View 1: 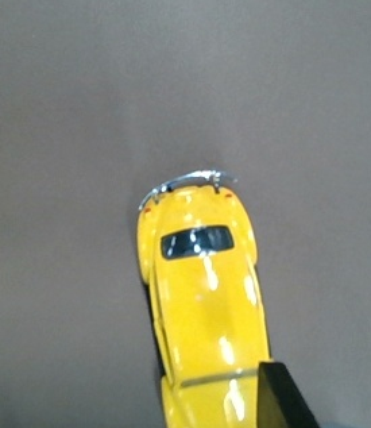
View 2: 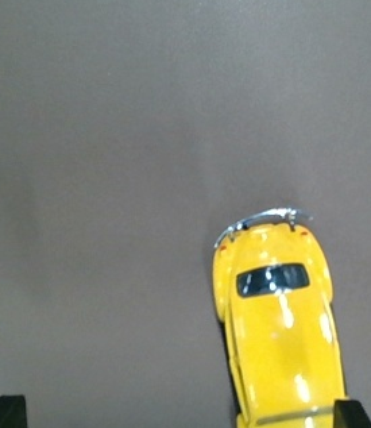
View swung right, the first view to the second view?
No
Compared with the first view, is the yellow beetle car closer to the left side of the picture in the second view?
No
